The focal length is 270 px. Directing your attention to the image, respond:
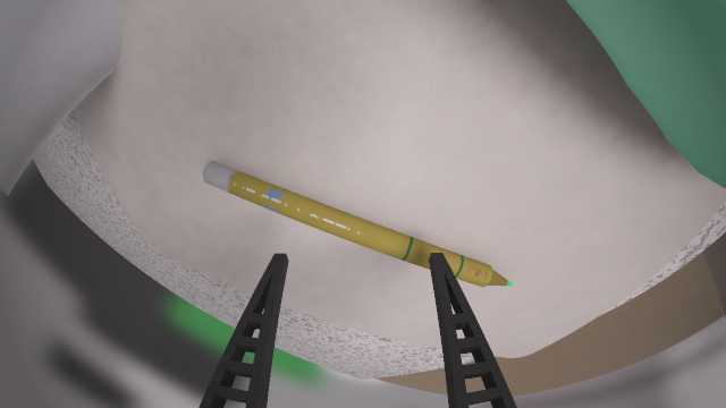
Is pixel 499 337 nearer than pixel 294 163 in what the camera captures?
No

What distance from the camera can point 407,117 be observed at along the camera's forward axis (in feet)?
0.247

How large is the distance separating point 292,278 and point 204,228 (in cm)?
6.6

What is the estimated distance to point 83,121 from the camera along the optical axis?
11.7 cm

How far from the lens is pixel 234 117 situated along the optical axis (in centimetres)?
9.0

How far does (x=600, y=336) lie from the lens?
58.68 inches

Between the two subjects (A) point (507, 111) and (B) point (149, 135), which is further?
(B) point (149, 135)

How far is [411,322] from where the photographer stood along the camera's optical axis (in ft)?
0.571

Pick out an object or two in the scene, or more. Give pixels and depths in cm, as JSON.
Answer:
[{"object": "pen", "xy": [346, 224], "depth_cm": 10.3}]

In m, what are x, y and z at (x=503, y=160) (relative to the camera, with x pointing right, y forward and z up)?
(0.043, 0.076, 0.013)

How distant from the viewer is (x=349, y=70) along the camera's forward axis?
69mm

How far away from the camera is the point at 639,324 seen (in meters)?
1.281

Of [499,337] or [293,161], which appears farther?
[499,337]

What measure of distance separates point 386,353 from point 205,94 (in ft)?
0.872

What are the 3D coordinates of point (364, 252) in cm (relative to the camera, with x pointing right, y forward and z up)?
(0.1, 12.7, -2.3)

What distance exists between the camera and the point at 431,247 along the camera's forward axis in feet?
0.348

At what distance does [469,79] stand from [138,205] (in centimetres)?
23.6

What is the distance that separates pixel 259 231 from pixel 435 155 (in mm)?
101
